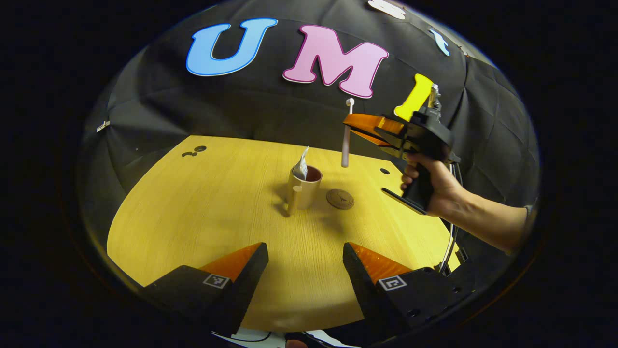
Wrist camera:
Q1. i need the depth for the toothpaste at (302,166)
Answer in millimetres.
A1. 333

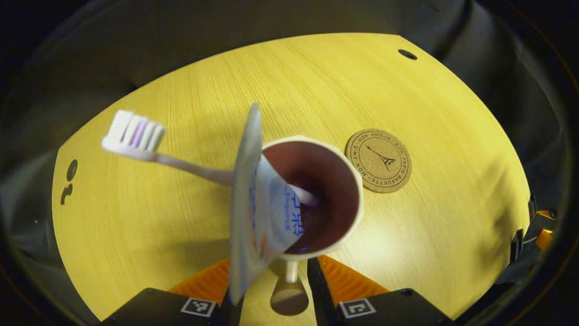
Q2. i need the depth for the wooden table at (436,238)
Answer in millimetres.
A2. 174

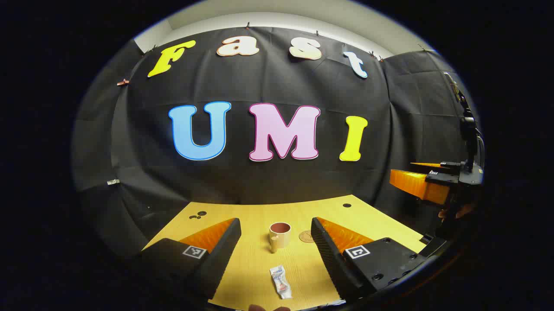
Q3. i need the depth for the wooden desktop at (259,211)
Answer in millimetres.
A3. 733

